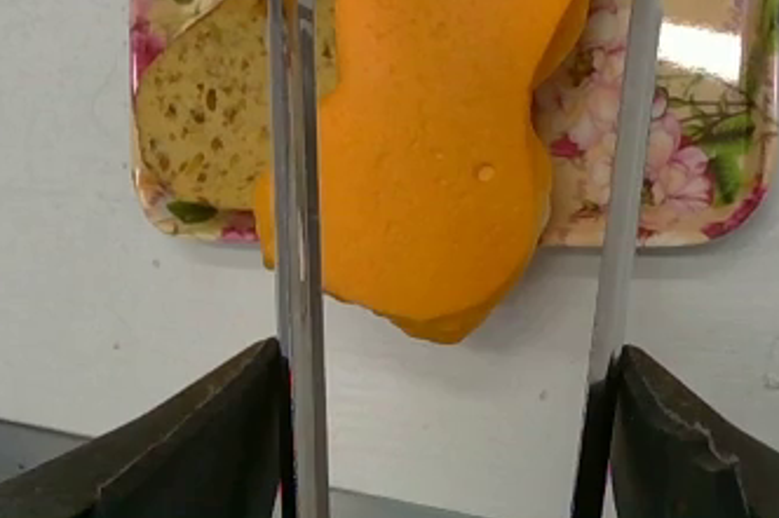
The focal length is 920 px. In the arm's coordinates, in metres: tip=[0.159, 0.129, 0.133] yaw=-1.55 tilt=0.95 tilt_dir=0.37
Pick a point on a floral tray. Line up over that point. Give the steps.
Floral tray: at (712, 148)
Going straight down, the gripper lands at: (652, 319)
Gap right in the picture ≈ 0.017 m
Gap up in the picture ≈ 0.047 m
Picture right, in the arm's axes = (cos(yaw), sin(yaw)) = (cos(-1.55), sin(-1.55)) = (0.021, -1.000)
Picture up, in the arm's axes = (-sin(yaw), cos(yaw)) = (1.000, 0.021)
Move = gap right × picture right + gap up × picture up = 0.017 × (0.021, -1.000) + 0.047 × (1.000, 0.021) = (0.047, -0.016) m
New position = tip + move = (0.159, 0.129) + (0.047, -0.016) = (0.206, 0.113) m
Length of the move = √(0.047² + (-0.016)²) = 0.050 m
Already lined up (within 0.02 m)? 0.050 ≥ 0.02, so no
